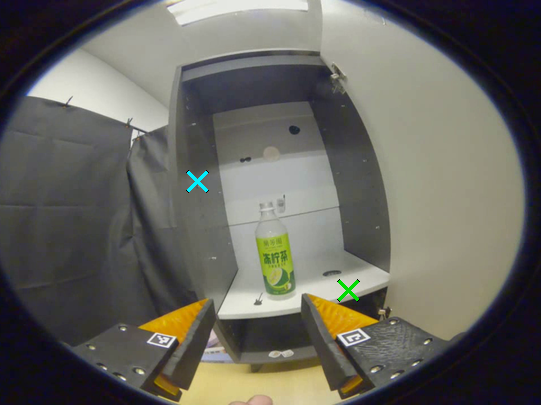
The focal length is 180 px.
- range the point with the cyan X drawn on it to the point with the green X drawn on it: 417mm.
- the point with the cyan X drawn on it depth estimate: 354mm.
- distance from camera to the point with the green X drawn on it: 313mm.
